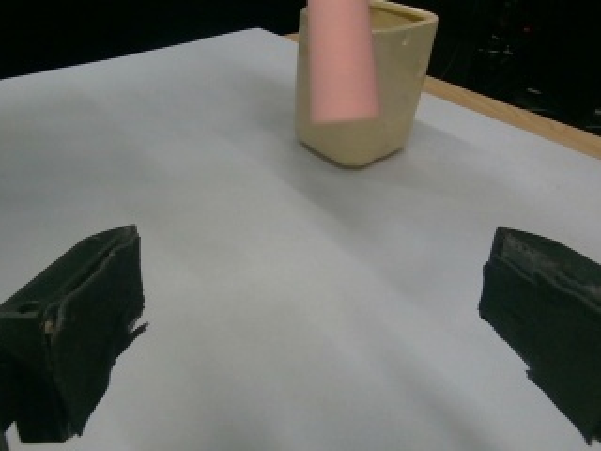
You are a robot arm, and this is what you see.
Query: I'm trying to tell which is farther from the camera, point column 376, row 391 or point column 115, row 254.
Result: point column 376, row 391
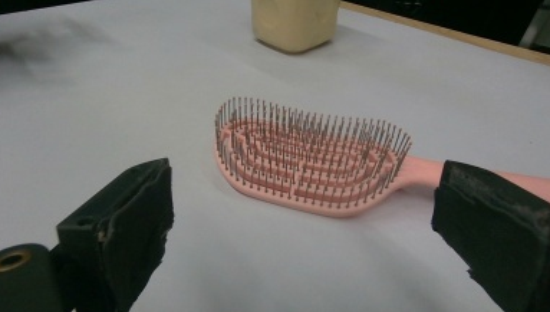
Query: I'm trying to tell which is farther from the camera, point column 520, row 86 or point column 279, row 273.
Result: point column 520, row 86
